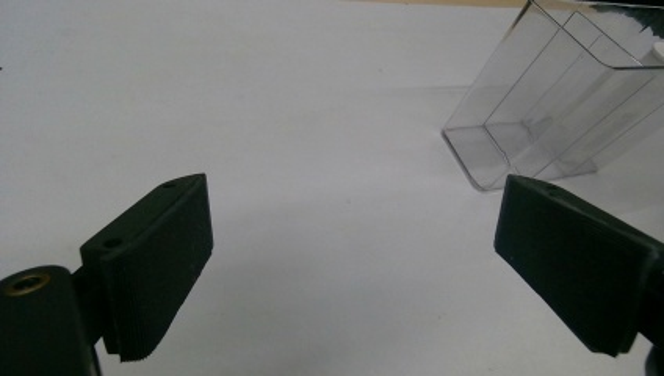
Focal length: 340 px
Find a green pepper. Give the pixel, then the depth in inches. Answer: Not in the image.
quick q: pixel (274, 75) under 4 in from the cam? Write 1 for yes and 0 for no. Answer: 0
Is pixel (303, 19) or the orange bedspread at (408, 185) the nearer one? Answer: No orange bedspread visible.
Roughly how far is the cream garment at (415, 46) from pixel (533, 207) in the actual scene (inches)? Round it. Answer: Can't see any cream garment.
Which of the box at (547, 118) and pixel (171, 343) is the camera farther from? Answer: The box at (547, 118).
